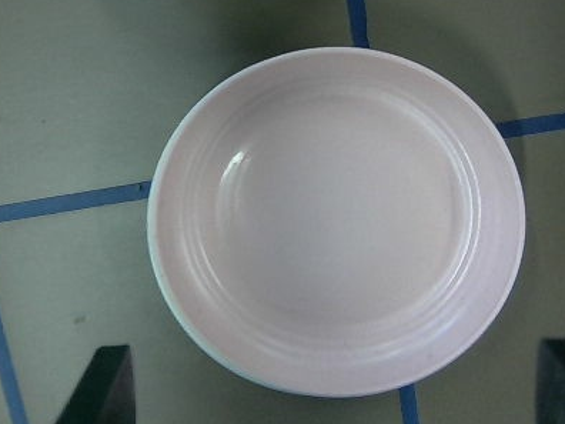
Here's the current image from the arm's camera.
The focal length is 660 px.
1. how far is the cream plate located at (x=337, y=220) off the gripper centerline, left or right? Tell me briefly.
Best guess: 0.020 metres to the right.
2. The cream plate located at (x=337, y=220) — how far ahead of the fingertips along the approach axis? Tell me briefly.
0.227 metres more.
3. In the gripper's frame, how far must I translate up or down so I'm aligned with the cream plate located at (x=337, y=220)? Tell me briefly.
It's 0.028 metres down.
